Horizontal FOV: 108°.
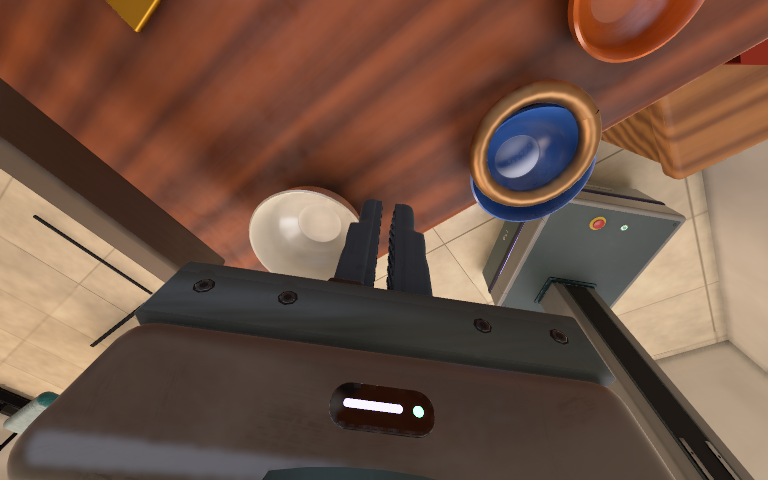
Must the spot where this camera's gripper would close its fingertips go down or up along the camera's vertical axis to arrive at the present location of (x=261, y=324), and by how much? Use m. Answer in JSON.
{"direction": "down", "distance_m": 0.032}

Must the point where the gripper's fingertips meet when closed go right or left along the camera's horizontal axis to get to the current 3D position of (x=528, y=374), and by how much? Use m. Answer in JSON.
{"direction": "right", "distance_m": 0.031}

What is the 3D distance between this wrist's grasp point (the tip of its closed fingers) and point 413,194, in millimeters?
170

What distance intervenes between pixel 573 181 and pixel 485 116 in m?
0.099

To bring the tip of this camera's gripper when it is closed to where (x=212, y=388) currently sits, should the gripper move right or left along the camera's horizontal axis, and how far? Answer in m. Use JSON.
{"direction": "left", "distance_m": 0.032}

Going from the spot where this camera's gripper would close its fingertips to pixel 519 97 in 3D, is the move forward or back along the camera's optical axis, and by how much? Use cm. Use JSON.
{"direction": "forward", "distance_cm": 4.9}

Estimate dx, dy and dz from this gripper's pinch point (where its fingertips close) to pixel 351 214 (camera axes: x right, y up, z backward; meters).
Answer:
(-0.034, 0.012, -0.117)

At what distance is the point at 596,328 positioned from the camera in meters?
0.848

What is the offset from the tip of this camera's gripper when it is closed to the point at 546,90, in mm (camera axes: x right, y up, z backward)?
(120, 98, -45)

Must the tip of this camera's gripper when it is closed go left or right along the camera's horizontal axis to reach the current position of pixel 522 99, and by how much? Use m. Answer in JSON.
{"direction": "right", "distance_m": 0.104}

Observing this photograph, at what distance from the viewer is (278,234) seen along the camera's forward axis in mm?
341

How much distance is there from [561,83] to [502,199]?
9.6cm

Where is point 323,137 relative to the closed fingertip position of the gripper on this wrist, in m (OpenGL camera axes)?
(-0.066, 0.095, -0.133)

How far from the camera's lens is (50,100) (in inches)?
11.44

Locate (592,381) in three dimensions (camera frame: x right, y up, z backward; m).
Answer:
(0.049, -0.033, -0.066)

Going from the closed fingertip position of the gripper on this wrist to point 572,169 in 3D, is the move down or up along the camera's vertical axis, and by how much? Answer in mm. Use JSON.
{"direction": "up", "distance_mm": 47}

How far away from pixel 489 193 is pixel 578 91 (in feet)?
0.315

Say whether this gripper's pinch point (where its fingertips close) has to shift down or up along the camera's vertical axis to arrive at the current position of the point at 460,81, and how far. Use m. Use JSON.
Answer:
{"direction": "up", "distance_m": 0.135}

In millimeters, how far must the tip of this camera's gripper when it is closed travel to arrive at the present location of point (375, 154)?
161

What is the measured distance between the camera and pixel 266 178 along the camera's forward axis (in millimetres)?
324
